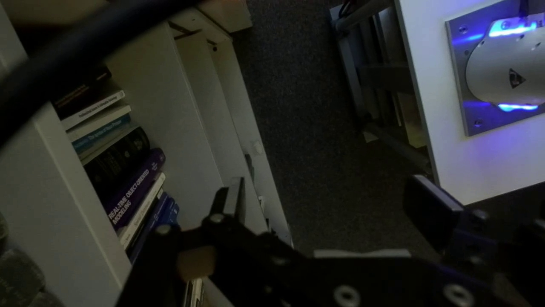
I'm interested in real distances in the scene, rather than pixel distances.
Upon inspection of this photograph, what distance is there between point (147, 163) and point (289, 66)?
0.97 m

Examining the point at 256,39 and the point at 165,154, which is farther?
the point at 256,39

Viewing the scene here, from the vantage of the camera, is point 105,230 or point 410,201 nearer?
point 410,201

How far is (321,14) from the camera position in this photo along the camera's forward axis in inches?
52.52

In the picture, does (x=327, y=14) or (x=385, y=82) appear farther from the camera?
(x=327, y=14)

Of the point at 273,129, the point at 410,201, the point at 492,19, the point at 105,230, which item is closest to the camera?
the point at 410,201

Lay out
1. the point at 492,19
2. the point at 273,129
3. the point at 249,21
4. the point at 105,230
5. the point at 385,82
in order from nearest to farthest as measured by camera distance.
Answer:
1. the point at 105,230
2. the point at 492,19
3. the point at 385,82
4. the point at 249,21
5. the point at 273,129

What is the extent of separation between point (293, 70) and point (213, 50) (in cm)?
36.0

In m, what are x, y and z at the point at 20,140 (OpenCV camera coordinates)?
(-0.181, -0.010, 0.223)

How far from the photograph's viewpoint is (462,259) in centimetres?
9.0

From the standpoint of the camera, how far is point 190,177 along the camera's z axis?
0.67 metres

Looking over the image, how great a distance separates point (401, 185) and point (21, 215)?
1.55 metres

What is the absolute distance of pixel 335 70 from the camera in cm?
139.8

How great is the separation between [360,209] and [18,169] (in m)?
1.53

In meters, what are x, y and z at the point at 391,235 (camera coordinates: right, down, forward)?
(0.623, 0.424, 1.641)

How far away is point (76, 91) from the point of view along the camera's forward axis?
0.51 m

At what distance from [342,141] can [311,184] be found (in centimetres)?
26.6

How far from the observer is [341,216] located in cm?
162.0

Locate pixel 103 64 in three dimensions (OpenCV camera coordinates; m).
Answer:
(-0.326, -0.173, 0.598)

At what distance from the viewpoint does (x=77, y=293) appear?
259 mm

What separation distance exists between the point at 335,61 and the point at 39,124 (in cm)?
130.8

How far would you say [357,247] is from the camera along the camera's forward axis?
1.68 metres

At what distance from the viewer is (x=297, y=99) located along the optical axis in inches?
56.82
